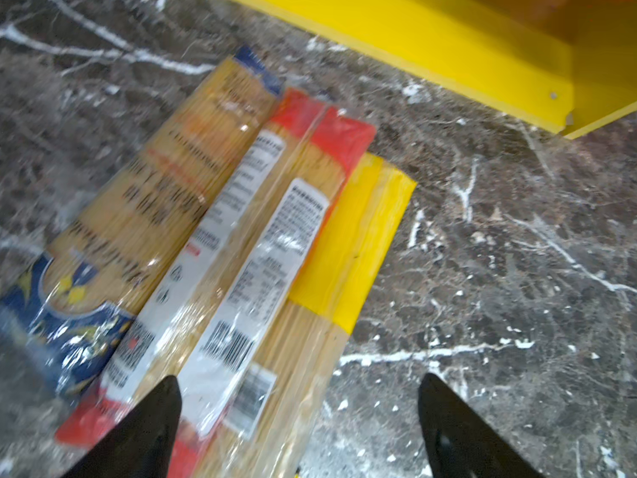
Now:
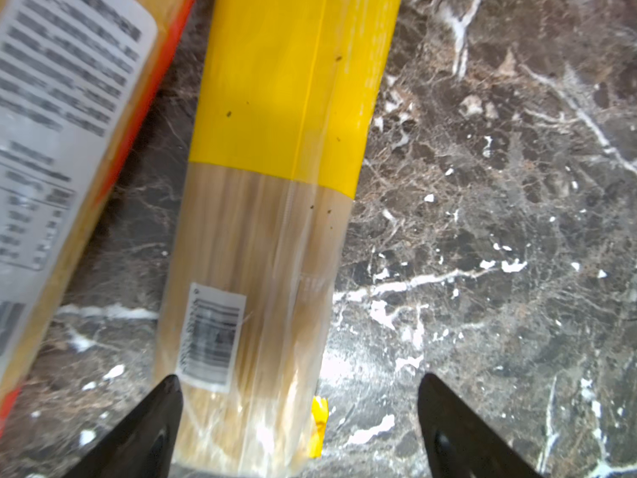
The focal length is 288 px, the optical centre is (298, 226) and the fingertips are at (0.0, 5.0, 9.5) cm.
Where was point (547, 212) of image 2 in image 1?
[541, 306]
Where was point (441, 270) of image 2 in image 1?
[474, 343]
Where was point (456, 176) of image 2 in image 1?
[475, 279]
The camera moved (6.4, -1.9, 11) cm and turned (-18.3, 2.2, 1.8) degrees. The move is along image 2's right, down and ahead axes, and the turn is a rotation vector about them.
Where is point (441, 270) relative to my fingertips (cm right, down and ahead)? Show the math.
Match in image 1: (474, 343)
Lens distortion: small, but non-square pixels can throw off triangulation
Estimated depth ≈ 17.8 cm
Right of the camera = (x − centre x) × depth ÷ focal length = (441 − 298) × 17.8 ÷ 288 = 8.8 cm
Down from the camera = (y − centre y) × depth ÷ focal length = (270 − 226) × 17.8 ÷ 288 = 2.7 cm
From the fingertips = (right, down, depth) − fingertips = (8.8, 2.7, 17.8) − (0.0, 5.0, 9.5) = (8.8, -2.3, 8.3) cm
Is that point where the fingertips would close? no
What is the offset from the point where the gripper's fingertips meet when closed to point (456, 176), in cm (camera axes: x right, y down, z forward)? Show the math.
Match in image 1: (475, 279)
Lens distortion: small
Corrected for the turn = (475, 279) rotated by (18.3, -2.2, -1.8) degrees = (459, 181)
Disparity in y = 181 − 176 = 5 px, too small to triangulate
Estimated depth ≈ 17.5 cm
Right of the camera ≈ 9.7 cm
Down from the camera ≈ -2.9 cm
From the fingertips = (right, down, depth) − fingertips = (9.7, -2.9, 17.5) − (0.0, 5.0, 9.5) = (9.7, -7.9, 8.0) cm
Is that point where the fingertips would close? no
